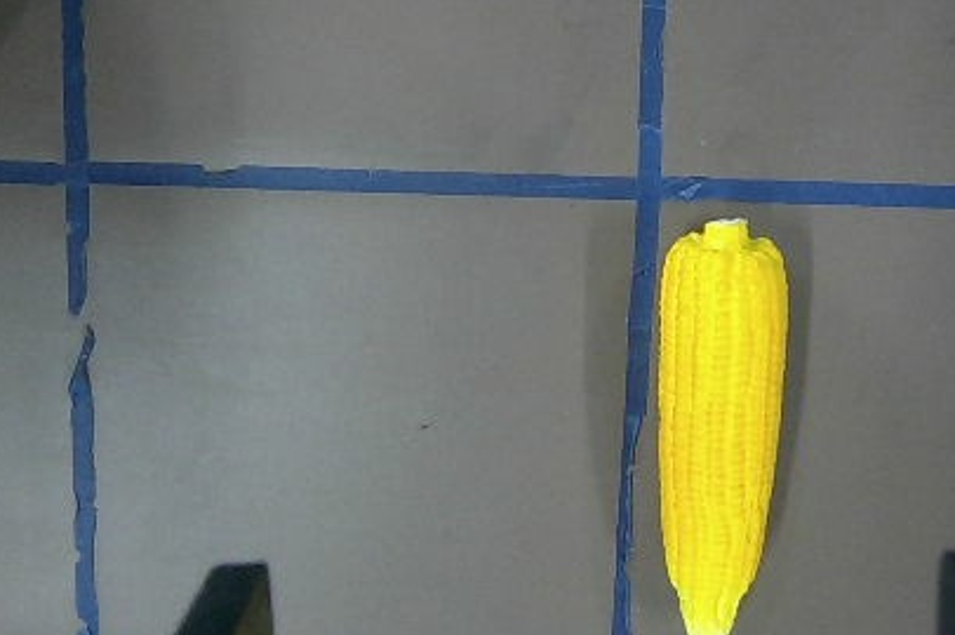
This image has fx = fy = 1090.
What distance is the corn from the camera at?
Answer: In camera coordinates, the corn has a depth of 16.9 inches.
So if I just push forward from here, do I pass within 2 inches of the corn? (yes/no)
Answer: No
